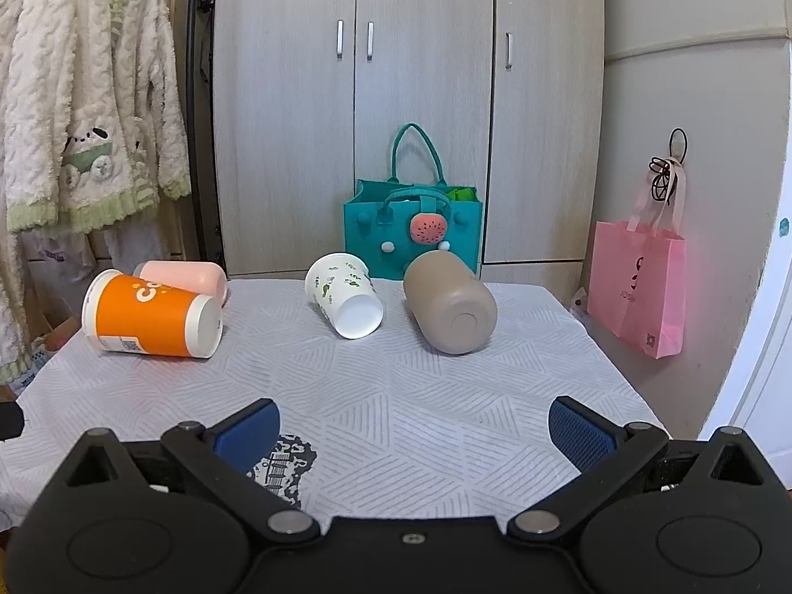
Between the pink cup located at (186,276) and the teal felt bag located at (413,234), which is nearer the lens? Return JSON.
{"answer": "pink cup"}
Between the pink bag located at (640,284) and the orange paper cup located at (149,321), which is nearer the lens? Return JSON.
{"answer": "orange paper cup"}
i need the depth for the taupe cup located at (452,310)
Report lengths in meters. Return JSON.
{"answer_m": 0.375}
